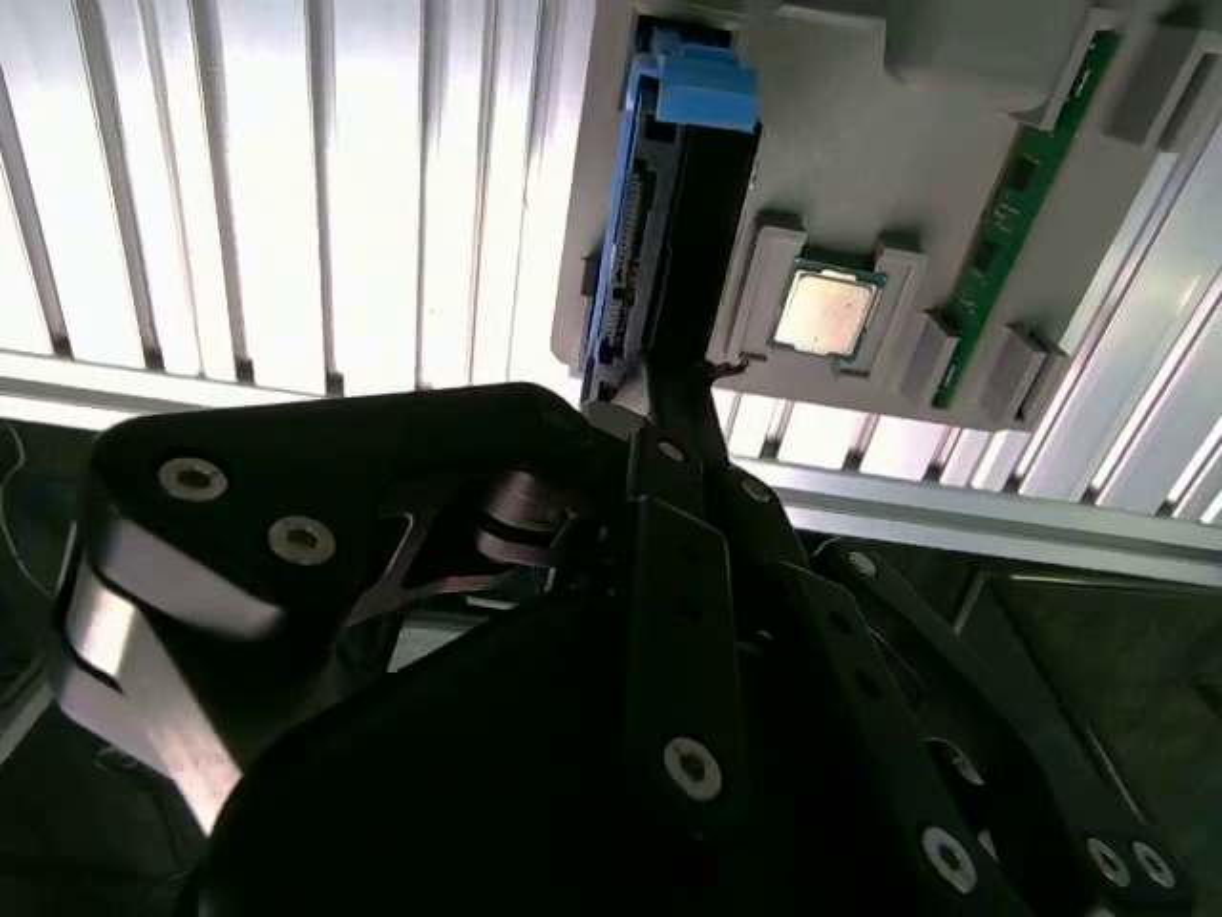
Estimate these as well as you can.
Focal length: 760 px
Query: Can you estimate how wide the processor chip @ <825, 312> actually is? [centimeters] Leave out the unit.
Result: 3
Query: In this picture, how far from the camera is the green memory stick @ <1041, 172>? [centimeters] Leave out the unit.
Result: 25
